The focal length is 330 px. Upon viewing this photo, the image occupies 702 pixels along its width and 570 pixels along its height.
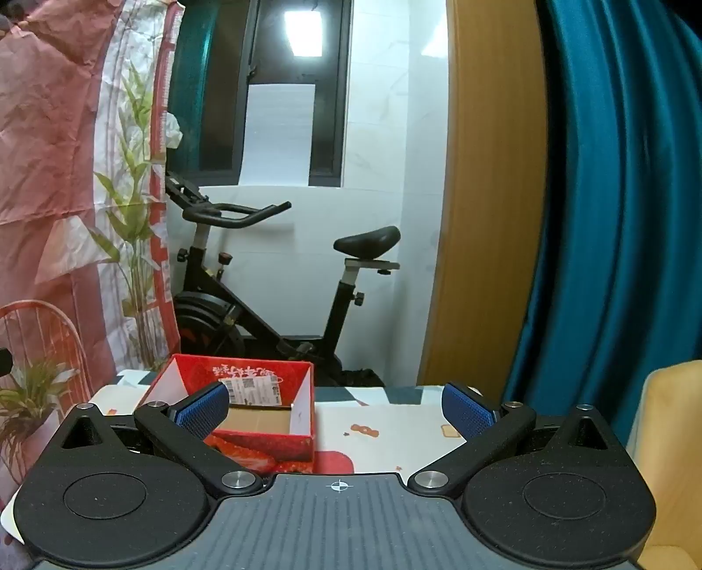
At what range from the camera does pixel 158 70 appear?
0.698 meters

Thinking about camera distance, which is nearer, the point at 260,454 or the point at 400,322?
the point at 260,454

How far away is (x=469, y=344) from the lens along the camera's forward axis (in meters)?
0.925

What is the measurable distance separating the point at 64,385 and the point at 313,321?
110.5cm

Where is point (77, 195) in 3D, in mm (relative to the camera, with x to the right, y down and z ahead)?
(-560, -239, 512)

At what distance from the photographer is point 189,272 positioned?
3.729 ft

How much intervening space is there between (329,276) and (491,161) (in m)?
0.865

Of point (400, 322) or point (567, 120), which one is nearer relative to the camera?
point (567, 120)

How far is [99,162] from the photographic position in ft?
1.849

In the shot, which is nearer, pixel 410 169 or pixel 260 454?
pixel 260 454

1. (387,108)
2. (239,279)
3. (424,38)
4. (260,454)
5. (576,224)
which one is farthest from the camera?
(239,279)

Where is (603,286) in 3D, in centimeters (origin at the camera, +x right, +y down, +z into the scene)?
(66.7, -4.8, 62.0)

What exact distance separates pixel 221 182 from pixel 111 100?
86.7 cm

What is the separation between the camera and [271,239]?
1383mm

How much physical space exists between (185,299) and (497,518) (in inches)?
49.60

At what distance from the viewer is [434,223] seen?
3.077 feet

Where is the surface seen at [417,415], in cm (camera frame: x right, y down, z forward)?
(17.9, 24.4, 69.0)

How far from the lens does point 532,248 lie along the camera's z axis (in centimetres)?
83.0

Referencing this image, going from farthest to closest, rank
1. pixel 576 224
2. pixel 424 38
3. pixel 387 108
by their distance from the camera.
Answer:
pixel 387 108
pixel 424 38
pixel 576 224

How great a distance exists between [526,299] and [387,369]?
81.3 cm

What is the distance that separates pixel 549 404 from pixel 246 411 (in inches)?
32.28

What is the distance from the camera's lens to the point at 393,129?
48.84 inches

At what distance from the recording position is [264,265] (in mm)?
1414
